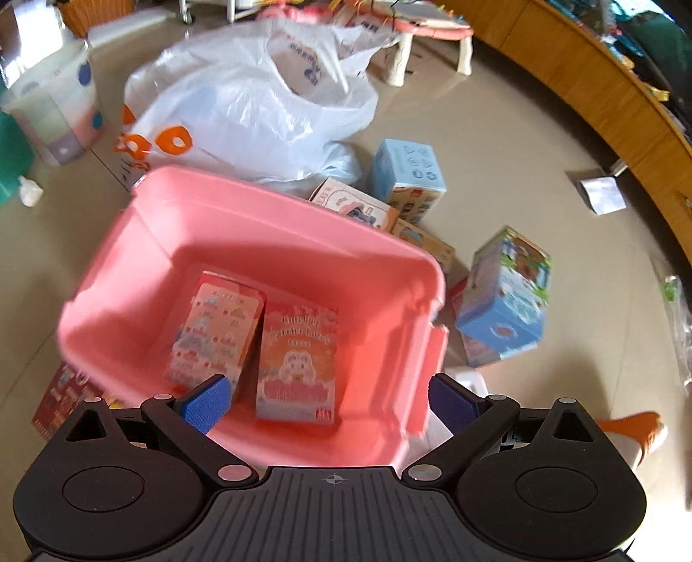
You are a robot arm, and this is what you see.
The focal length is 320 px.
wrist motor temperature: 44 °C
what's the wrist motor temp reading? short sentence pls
The wrist motor temperature reads 44 °C.
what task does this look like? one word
Sorting
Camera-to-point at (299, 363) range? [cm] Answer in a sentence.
That's 28.3cm.
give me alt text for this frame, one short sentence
A gripper hovers over a pink plastic bin holding two small illustrated boxes, with more boxes and a white plastic bag on the floor around it.
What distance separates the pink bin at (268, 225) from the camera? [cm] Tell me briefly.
Looks like 27.3cm.
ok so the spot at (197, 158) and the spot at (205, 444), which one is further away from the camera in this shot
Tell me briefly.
The spot at (197, 158), by depth.
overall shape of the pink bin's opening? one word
Rectangular
